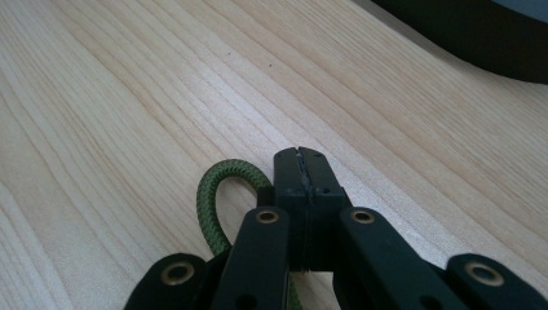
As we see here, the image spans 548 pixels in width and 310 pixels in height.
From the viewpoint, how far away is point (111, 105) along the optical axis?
0.135 metres

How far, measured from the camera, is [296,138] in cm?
12.6

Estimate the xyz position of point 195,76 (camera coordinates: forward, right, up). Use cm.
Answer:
(13.9, -3.8, 3.9)

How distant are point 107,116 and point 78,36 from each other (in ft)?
0.184

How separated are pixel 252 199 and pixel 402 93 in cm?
8.5

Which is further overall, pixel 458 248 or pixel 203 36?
pixel 203 36

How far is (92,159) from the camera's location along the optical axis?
0.125 m

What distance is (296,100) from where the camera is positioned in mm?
132

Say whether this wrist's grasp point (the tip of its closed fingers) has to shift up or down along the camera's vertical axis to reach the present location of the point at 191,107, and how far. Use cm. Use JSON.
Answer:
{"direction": "up", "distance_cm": 2.9}

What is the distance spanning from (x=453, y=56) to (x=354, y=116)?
2.43 inches

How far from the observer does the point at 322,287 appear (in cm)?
10.0

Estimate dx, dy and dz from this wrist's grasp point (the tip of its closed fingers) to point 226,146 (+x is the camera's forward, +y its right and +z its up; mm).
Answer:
(13, -30, 10)

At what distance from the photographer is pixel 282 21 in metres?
0.150

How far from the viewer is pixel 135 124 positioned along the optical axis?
131 mm

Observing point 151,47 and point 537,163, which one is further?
point 151,47

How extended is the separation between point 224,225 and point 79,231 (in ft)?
0.196

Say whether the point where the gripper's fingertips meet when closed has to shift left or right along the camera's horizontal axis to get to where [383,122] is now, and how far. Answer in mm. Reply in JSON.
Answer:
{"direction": "right", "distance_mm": 41}

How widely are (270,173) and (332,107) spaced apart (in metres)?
0.043

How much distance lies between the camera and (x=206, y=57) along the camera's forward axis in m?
0.143

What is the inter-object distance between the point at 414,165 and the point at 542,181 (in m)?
0.051

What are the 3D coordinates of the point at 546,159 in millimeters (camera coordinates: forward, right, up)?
(118, 115, -2)

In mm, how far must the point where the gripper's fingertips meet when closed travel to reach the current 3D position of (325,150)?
19

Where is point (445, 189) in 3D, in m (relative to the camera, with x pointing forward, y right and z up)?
(0.115, 0.071, -0.014)

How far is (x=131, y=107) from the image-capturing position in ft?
0.439

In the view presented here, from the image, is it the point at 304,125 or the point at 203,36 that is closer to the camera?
the point at 304,125
